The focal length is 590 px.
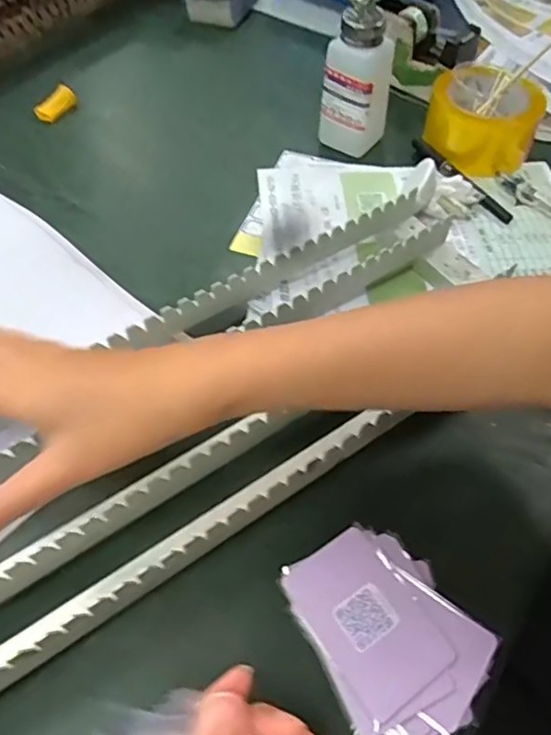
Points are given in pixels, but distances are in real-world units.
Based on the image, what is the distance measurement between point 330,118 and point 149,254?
22.4 centimetres

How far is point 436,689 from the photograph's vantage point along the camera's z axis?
29.6 centimetres

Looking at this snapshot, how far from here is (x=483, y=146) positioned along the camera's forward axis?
1.854 feet

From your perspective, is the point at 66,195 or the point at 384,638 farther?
the point at 66,195

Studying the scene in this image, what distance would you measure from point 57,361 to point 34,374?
0.012 meters

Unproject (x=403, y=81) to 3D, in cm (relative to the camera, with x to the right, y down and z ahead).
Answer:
(13.9, -31.1, 63.2)

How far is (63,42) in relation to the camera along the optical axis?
0.710 m

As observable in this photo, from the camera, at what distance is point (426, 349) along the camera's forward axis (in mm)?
302

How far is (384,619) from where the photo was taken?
317 millimetres

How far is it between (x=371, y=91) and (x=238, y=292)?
0.243 meters

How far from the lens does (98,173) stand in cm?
58.0

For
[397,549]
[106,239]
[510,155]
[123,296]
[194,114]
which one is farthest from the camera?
[194,114]

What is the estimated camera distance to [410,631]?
312 millimetres

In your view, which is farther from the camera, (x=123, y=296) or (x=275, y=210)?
(x=275, y=210)

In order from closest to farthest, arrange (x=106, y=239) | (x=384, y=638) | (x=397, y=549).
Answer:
(x=384, y=638)
(x=397, y=549)
(x=106, y=239)

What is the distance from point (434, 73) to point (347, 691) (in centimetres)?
58.5

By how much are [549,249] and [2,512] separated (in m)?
0.470

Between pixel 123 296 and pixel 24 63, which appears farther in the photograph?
pixel 24 63

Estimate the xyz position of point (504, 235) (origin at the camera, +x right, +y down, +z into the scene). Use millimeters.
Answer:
(208, -119, 525)

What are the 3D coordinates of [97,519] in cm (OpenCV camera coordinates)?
(-9.9, 8.5, 33.6)

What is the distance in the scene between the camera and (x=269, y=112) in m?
0.644

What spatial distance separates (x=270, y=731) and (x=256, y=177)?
0.470m

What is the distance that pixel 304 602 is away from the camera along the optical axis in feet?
1.059
